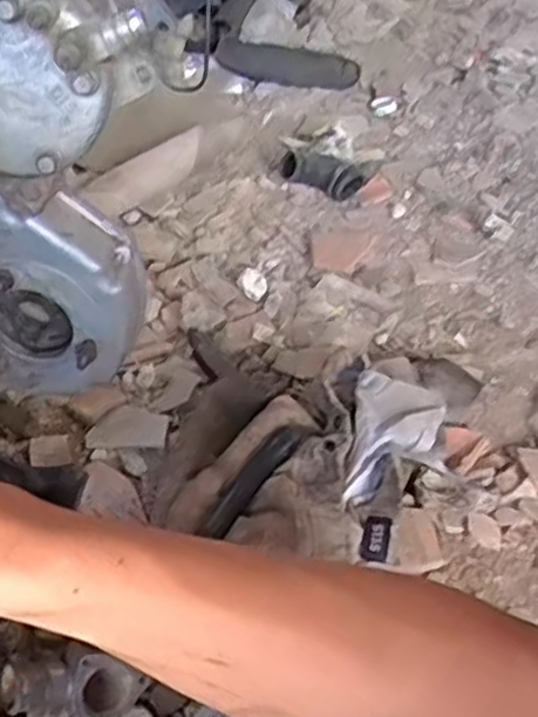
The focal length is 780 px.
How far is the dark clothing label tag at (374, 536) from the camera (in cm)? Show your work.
Opposite edges: (379, 515), (371, 562)
Real size ≈ 4.5 cm
Size in the image = √((379 − 371)² + (562 − 515)²) = 48 px
Distance = focal length × real size / size in the image = 780 × 4.5 / 48 = 73.1 cm
